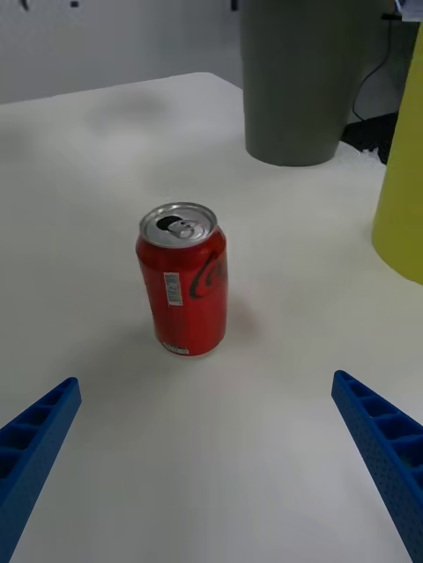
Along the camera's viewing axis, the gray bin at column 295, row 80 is 48.2 centimeters out.
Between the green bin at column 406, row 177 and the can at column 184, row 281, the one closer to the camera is the can.
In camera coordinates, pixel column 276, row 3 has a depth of 42.9 centimeters.
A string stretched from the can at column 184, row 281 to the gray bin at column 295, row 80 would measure 39.9 centimeters.
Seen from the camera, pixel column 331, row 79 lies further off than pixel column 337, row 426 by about 20.8 centimeters.
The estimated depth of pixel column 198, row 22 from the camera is 148.2 centimeters.
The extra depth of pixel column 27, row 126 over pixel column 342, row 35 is 27.5 centimeters.
